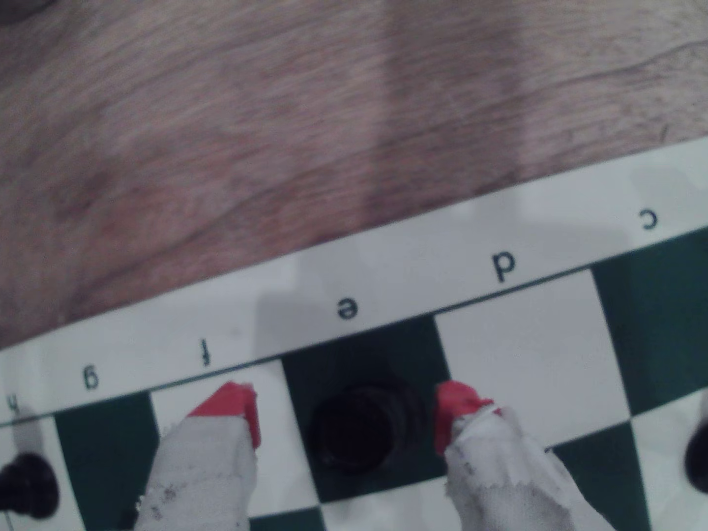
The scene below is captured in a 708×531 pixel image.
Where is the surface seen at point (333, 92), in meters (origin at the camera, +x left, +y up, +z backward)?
(0.006, 0.045, -0.153)

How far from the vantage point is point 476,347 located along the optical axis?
0.134 m

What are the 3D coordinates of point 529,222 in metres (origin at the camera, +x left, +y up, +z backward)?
(-0.041, 0.010, -0.136)

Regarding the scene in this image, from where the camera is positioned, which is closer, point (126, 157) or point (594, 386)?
point (594, 386)

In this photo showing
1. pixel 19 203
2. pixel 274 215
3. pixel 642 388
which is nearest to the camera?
pixel 642 388

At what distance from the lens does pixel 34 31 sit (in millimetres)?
186

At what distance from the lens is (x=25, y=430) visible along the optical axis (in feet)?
0.508

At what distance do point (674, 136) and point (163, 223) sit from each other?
13.7cm

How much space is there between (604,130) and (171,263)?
11.6 centimetres

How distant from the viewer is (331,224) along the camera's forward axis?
146 millimetres

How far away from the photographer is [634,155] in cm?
13.4

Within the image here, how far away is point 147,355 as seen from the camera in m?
0.150

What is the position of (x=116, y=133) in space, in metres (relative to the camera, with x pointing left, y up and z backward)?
(0.072, 0.040, -0.165)

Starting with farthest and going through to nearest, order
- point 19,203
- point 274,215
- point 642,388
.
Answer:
point 19,203 → point 274,215 → point 642,388

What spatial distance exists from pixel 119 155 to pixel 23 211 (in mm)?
42

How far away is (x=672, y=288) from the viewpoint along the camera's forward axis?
0.126m

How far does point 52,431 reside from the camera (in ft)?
0.501

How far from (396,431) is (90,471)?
0.098m

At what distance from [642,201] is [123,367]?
0.140 meters

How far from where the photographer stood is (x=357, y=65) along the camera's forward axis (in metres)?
0.153

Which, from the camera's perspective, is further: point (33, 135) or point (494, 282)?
point (33, 135)

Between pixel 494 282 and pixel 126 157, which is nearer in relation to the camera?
pixel 494 282

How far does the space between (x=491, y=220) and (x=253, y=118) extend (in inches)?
2.66
